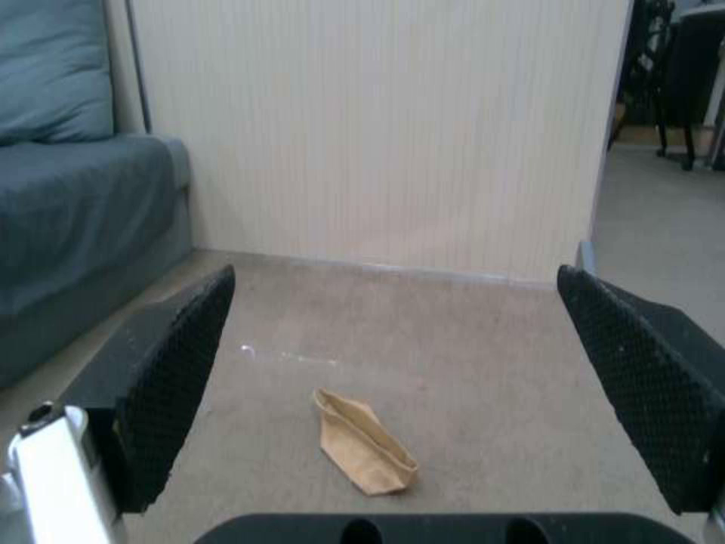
Question: Would you say the spot at pixel (297, 206) or the tan paper bag at (362, 440) is farther from the camera?
Answer: spot at pixel (297, 206)

Question: Would you say the spot at pixel (447, 269) or the spot at pixel (297, 335) is farther from the camera?
Answer: spot at pixel (447, 269)

Question: Estimate how far from the lens the spot at pixel (330, 297) is. (Unit: centimeters)
Answer: 100.2

